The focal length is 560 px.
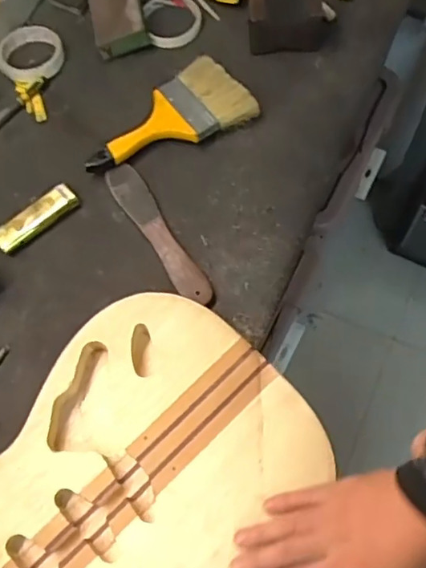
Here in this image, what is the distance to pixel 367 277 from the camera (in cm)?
142.2

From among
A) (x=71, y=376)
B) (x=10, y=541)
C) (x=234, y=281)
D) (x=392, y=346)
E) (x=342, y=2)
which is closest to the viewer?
(x=10, y=541)

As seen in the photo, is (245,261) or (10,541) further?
(245,261)

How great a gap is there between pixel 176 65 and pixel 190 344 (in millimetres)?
401

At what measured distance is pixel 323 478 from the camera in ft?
1.79

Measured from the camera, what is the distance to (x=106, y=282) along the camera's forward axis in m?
0.67

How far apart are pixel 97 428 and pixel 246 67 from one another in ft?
1.64

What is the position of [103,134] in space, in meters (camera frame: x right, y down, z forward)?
(-0.140, -0.191, 0.741)

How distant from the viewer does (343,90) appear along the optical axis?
2.472ft

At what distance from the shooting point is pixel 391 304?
4.652 ft

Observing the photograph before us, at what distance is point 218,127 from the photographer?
28.59 inches

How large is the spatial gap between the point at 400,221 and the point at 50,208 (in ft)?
3.22

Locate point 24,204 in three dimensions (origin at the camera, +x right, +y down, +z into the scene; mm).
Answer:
(-237, -99, 722)

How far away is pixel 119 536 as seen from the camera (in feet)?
1.75

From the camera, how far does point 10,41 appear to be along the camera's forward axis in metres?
0.81

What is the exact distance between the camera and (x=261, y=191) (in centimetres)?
71.1

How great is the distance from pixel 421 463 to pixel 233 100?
19.35 inches

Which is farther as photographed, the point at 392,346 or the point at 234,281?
the point at 392,346

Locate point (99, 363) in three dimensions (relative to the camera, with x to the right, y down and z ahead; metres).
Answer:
(-0.124, 0.087, 0.614)

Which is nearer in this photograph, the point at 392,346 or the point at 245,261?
the point at 245,261

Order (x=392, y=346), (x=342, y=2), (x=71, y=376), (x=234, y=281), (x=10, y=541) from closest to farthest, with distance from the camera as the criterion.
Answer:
(x=10, y=541) < (x=71, y=376) < (x=234, y=281) < (x=342, y=2) < (x=392, y=346)

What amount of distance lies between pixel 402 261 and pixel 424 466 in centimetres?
105.3

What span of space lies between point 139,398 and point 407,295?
39.35 inches
